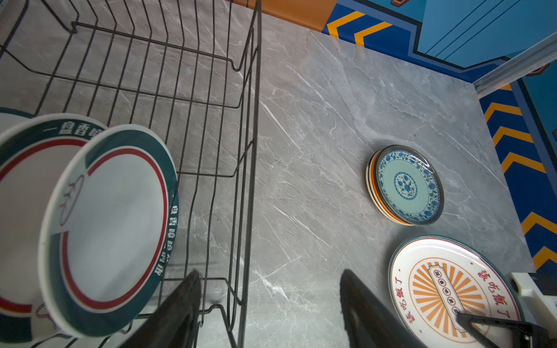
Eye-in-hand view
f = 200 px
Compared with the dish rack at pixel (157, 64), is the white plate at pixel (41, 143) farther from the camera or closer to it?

closer

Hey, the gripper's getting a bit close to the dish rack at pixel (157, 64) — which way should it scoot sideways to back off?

right

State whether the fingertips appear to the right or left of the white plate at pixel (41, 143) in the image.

right

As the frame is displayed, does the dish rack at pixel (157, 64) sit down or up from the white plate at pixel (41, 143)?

up

